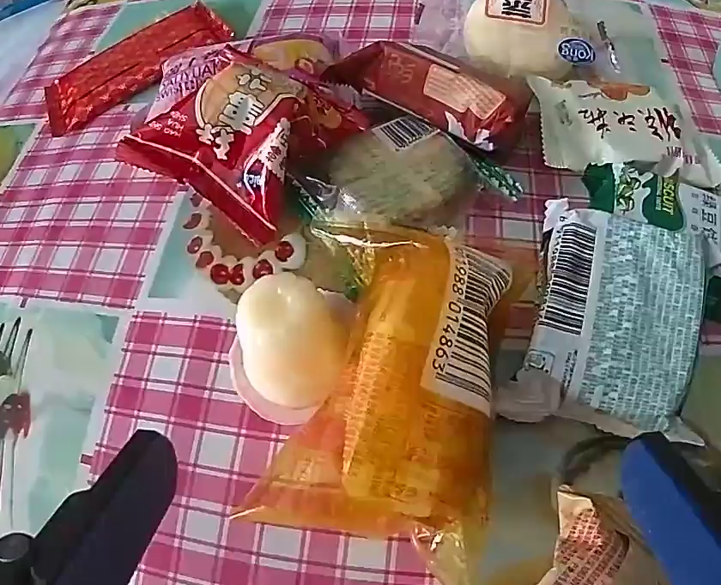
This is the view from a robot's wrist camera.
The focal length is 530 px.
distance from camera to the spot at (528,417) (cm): 15.6
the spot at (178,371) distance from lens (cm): 18.1
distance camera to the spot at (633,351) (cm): 13.7
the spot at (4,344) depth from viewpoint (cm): 19.5
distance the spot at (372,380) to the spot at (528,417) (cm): 5.9
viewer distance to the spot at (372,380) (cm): 12.9
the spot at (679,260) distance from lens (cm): 13.8
